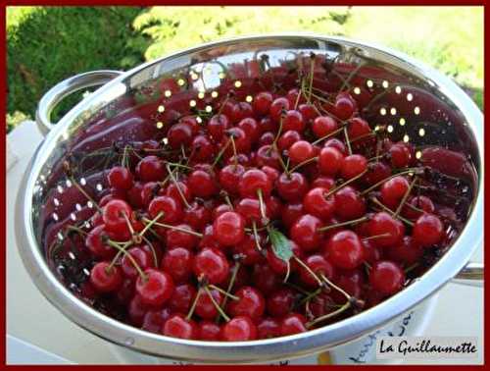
From the image, the width of the dark red cherry near (345, 249) is estimated at 20 mm.
The width across the red cherry near (155, 287) works out to 18 mm.
